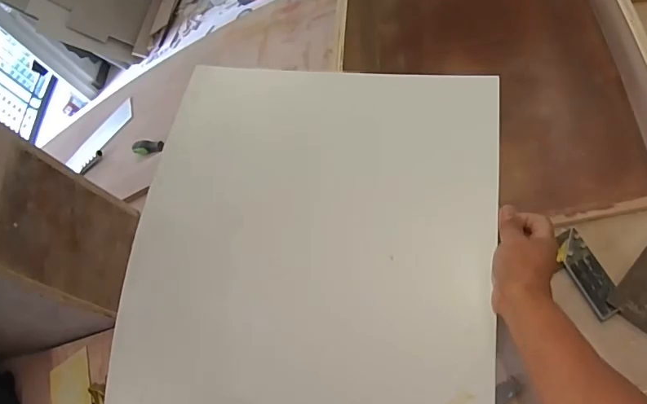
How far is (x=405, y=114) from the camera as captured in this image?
578mm

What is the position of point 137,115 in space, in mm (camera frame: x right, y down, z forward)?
(-508, -238, 1270)

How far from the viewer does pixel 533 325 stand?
16.35 inches

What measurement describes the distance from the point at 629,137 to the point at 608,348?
1.021 ft

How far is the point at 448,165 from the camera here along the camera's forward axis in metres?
0.551

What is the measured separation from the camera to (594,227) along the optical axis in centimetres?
57.5

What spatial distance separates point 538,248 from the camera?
0.462m

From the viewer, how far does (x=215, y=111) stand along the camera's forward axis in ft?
1.955

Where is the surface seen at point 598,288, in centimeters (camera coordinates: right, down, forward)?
(33.3, 10.3, 54.1)

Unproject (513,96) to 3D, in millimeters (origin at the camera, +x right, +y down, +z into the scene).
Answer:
(282, -169, 726)

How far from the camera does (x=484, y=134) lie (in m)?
0.559

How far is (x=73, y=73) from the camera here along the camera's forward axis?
321.5cm

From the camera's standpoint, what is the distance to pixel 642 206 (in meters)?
0.559
